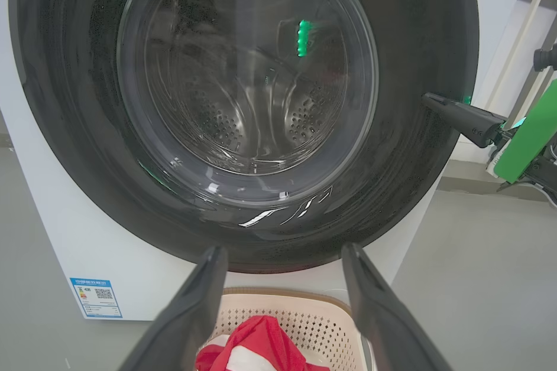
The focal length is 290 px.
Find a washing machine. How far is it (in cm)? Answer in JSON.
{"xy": [219, 121], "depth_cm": 41.5}
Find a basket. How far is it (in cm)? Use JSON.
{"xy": [313, 316], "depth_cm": 54.3}
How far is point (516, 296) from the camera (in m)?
0.793
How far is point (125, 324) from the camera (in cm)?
57.9
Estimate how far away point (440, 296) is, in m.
0.758
